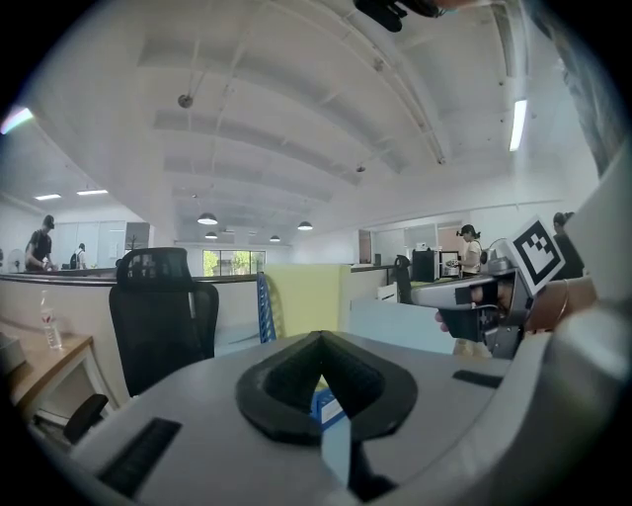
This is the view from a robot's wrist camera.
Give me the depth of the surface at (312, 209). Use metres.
5.75 m.

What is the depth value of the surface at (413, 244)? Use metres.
4.37 m.

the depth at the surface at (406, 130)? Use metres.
2.11 m.

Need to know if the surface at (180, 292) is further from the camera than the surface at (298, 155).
No.

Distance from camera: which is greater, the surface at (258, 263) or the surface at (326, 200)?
The surface at (258, 263).

